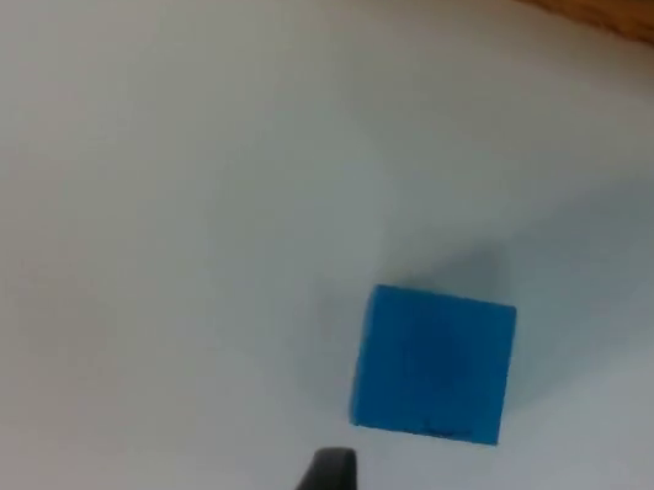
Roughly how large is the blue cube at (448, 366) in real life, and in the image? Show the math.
Physical span ≈ 5.0 cm
Edge pixels: (360, 353), (506, 375)
Apparent span = √((506 - 360)² + (375 - 353)²) = 148 px
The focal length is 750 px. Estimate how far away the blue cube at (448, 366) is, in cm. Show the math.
Depth = focal length · physical span / apparent span = 750 · 5.0 / 148 = 25.3 cm
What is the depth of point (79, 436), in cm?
29.0
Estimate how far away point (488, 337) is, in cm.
25.9
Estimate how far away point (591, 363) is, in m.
0.309
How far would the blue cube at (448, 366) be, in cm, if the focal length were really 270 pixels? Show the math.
Depth = focal length · physical span / apparent span = 270 · 5.0 / 148 = 9.1 cm
